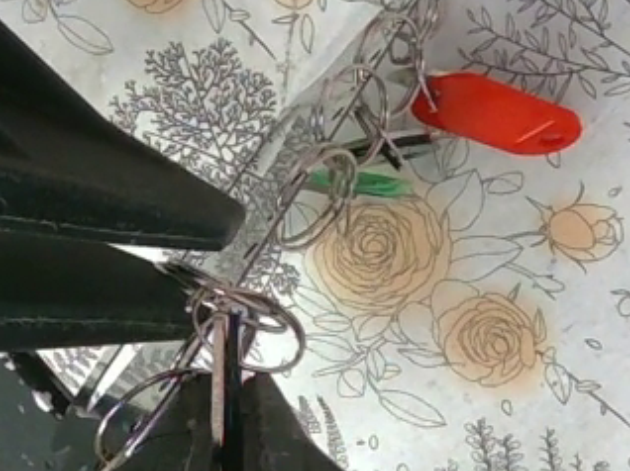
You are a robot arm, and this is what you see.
- the red key size along longest axis: 4.0 centimetres.
- the red key_width: 1.6 centimetres.
